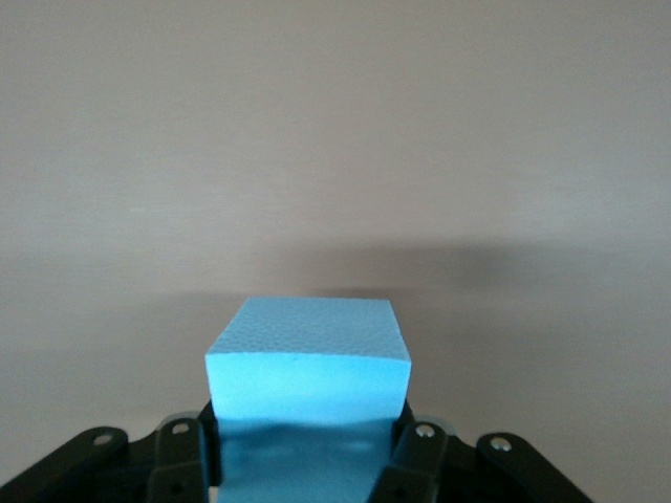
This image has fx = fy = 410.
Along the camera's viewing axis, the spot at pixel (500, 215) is 25 centimeters out.
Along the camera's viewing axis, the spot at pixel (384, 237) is 25 centimeters out.
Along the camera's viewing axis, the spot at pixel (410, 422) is 12 centimeters out.
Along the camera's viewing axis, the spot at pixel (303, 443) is 12 centimeters out.
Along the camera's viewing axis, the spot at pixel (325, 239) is 25 centimeters out.
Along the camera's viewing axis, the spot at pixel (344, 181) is 25 centimeters out.
